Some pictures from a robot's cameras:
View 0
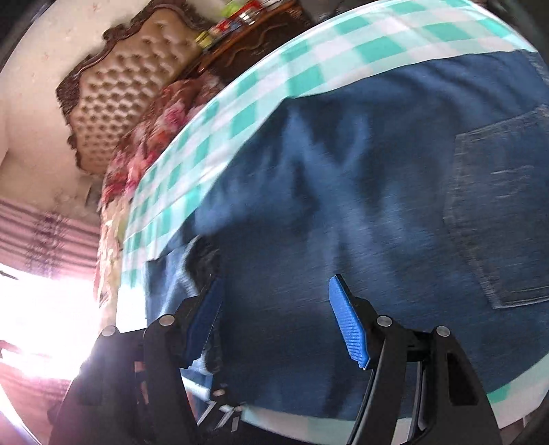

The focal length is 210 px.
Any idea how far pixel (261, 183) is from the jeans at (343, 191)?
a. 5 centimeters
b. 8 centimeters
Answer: b.
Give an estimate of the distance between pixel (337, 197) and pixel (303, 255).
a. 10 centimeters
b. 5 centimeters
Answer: b.
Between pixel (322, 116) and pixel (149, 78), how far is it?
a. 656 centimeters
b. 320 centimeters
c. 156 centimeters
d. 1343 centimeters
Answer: c.
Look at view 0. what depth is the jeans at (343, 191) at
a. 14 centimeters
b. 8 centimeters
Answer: a.
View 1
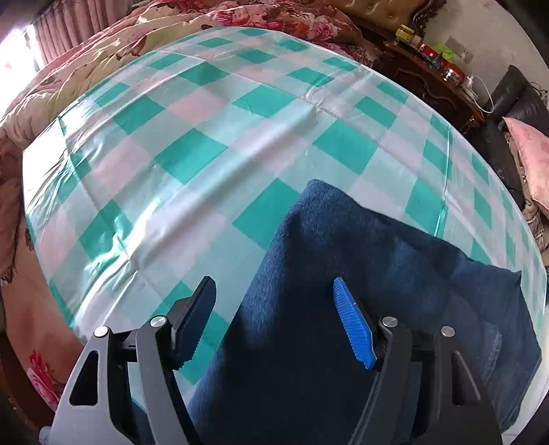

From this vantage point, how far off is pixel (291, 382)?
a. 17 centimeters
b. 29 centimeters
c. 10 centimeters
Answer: c.
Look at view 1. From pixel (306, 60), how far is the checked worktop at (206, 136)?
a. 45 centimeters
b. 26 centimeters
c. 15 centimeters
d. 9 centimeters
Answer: b.
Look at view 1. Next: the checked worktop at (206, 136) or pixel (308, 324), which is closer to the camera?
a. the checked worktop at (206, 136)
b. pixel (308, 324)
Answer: b.
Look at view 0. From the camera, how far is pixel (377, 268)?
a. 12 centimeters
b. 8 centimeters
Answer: a.
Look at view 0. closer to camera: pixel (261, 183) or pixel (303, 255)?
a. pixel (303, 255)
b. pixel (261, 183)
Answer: a.
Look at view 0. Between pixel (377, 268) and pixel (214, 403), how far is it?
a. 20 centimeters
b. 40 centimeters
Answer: a.
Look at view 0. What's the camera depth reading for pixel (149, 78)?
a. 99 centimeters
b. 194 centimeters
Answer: a.
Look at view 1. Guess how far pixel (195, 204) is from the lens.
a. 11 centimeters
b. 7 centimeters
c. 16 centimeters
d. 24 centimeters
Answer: c.
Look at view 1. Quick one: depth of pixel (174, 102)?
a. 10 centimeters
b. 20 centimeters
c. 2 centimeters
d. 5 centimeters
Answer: b.
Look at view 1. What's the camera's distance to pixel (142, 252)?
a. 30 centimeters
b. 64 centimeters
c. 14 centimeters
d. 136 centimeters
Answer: c.
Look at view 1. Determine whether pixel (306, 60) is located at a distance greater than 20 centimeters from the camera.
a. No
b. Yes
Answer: b.
